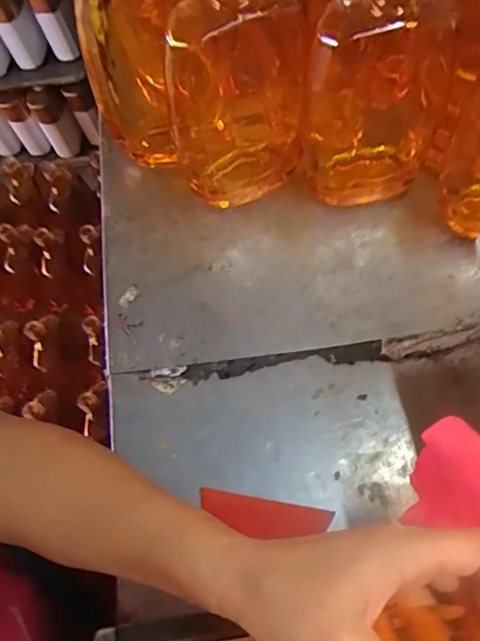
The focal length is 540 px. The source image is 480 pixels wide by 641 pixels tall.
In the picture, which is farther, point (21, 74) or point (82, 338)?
point (21, 74)

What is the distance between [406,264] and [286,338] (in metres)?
0.128

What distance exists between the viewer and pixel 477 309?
427 mm

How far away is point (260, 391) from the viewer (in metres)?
0.411

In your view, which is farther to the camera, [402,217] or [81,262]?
[81,262]

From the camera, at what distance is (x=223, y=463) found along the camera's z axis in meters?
0.382

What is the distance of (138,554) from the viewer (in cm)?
25.3

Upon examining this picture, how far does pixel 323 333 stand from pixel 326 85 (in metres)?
0.218

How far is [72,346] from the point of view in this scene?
87.4cm

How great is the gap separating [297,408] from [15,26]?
101.1cm

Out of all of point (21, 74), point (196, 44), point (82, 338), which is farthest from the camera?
point (21, 74)

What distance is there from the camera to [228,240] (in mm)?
482

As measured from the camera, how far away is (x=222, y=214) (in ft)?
1.624

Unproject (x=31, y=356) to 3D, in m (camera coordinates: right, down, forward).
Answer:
(-0.325, 0.060, 0.884)

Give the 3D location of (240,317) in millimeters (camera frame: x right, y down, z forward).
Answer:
(1, -2, 439)

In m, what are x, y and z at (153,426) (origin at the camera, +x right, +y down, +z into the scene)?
(-0.063, 0.078, 0.399)

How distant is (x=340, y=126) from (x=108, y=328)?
27.5 centimetres

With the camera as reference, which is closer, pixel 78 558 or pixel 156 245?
pixel 78 558

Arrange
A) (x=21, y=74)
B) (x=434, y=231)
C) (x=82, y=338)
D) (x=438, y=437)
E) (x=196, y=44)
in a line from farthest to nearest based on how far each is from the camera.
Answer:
(x=21, y=74), (x=82, y=338), (x=434, y=231), (x=196, y=44), (x=438, y=437)

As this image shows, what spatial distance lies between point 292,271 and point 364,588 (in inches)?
11.50

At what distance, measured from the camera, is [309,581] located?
0.683 ft

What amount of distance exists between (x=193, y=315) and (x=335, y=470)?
0.549 ft

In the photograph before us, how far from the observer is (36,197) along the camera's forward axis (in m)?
1.046
